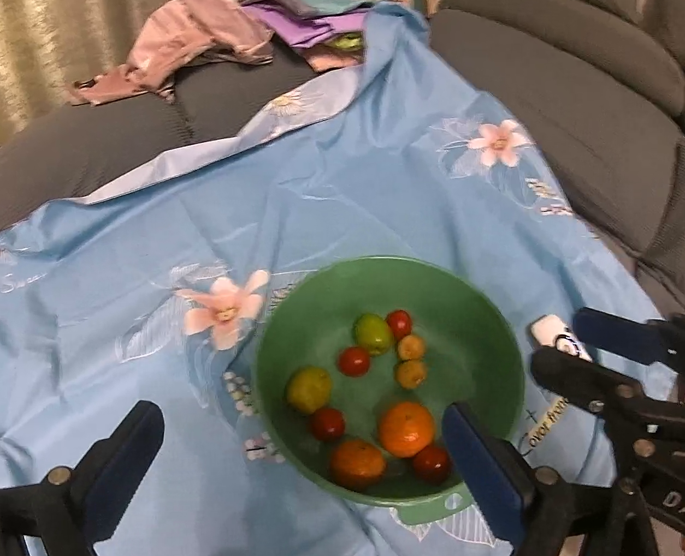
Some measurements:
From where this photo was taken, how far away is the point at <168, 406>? ~26.8 cm
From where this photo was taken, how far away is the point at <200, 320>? ~30.2 cm
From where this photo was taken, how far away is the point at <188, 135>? ~50.7 cm
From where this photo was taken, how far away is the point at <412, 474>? ~22.2 cm
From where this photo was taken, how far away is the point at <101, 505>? ~5.0 cm
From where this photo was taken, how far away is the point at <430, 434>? ~23.3 cm
